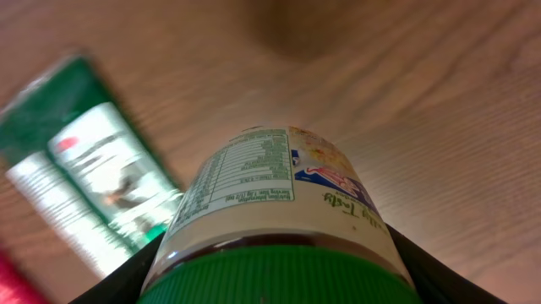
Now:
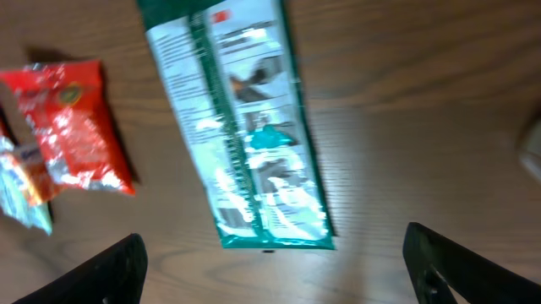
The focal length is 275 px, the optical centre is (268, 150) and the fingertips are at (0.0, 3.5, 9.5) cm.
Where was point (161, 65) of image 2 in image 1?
[32, 200]
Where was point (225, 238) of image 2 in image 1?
out of view
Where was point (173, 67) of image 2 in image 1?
[44, 199]
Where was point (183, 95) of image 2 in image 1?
[65, 222]
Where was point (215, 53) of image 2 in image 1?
[74, 178]
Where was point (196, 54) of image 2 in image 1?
[59, 183]
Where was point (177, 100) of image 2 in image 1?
[61, 229]
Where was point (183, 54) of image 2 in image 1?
[46, 186]
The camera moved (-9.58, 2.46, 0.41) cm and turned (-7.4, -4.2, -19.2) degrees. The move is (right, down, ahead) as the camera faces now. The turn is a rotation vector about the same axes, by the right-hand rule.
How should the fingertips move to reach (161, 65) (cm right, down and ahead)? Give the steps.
Same point in image 1: (32, 200)
Lens distortion: small
With the camera's turn undone = (32, 200) rotated by (7.4, 4.2, 19.2) degrees = (67, 90)
Parallax in x = 67 - 161 = -94 px
Pixels from centre = 67 - 268 = -201 px
Depth = (focal length · move right - pixels from centre · move ahead) / parallax = (275 · (-9.58) - (-201) · 0.41) / (-94) = (-2634.5 - (-82.41)) / (-94) = -2552.09 / (-94) = 27.1 cm
Right of the camera = (x - centre x) · depth / focal length = (161 - 268) · 27.1 / 275 = -10.5 cm
Down from the camera = (y - centre y) · depth / focal length = (65 - 150) · 27.1 / 275 = -8.4 cm
From the fingertips = (right, down, depth) - fingertips = (-10.5, -8.4, 27.1) - (0.0, 3.5, 9.5) = (-10.5, -11.9, 17.6) cm
Would the fingertips close on that exact spot? no
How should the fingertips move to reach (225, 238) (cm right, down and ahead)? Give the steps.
Same point in image 1: out of view, so can't triangulate
Depth by eye ≈ 33.4 cm
Right of the camera = (x - centre x) · depth / focal length = (225 - 268) · 33.4 / 275 = -5.2 cm
Down from the camera = (y - centre y) · depth / focal length = (238 - 150) · 33.4 / 275 = 10.7 cm
From the fingertips = (right, down, depth) - fingertips = (-5.2, 10.7, 33.4) - (0.0, 3.5, 9.5) = (-5.2, 7.2, 23.9) cm
Would the fingertips close on that exact spot? no
